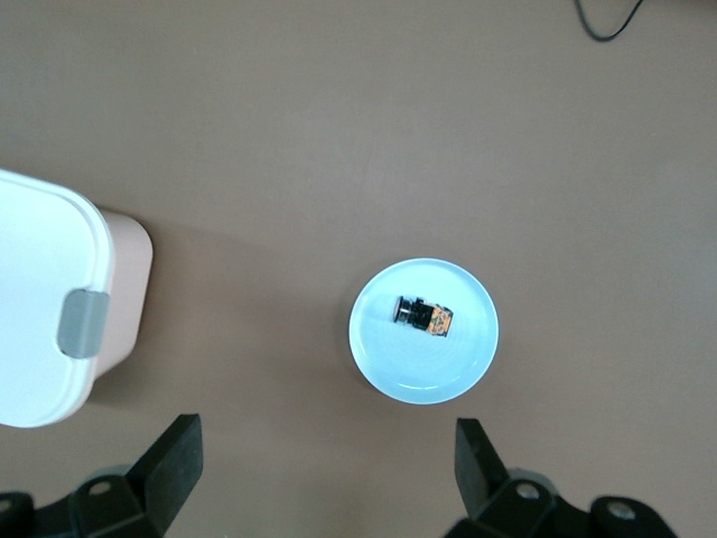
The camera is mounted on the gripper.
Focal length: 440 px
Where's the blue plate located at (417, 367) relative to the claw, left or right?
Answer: right
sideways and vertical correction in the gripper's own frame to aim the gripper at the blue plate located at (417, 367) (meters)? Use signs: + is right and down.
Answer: [0.086, 0.110]
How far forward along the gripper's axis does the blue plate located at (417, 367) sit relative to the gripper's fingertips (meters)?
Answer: 0.385
